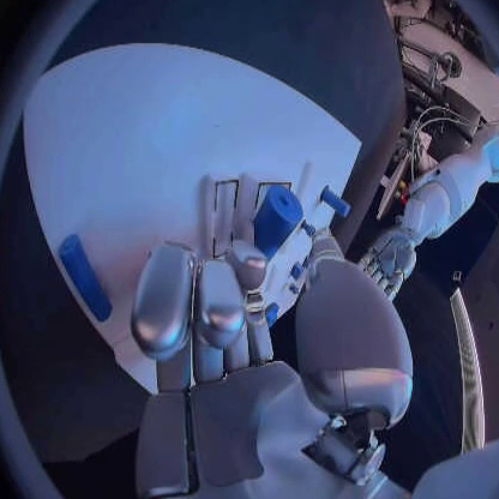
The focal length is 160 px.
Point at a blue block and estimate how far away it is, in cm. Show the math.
Location: (342, 208)
Edges: (323, 192), (348, 214)
Size in pixels = sqrt((348 - 323)^2 + (214 - 192)^2) = 33 px
True size ≈ 4.4 cm
Depth = focal length * true size / size in pixels = 160 * 4.4 / 33 = 21.3 cm
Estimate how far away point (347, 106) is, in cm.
16.3
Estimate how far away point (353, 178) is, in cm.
30.2
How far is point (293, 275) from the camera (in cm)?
29.6
